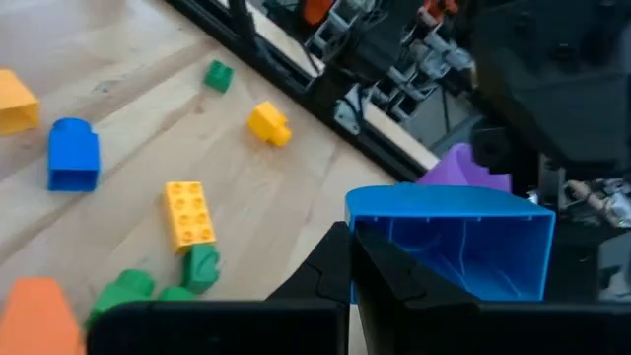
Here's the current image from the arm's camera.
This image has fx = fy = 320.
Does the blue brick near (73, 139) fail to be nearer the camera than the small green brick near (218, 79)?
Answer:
no
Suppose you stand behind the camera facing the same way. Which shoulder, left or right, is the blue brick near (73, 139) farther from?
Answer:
right
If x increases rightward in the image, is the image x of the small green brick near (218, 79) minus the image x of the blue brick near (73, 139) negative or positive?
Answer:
positive
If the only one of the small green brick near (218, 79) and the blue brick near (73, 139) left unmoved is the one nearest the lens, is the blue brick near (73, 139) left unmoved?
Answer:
yes
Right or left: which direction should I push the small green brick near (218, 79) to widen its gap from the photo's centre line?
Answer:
left
